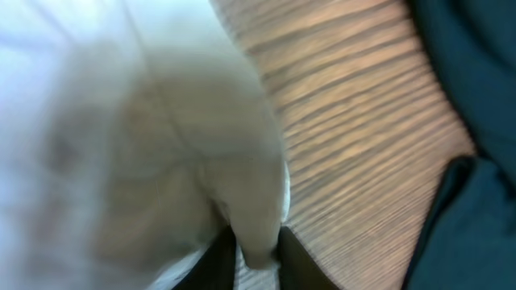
The along-axis distance from the fingertips to the cloth near [464, 254] works out to 5.5 cm.
Relative to where the gripper currently aims, the cloth near [464, 254] lies 13.8 cm right and 6.7 cm down.
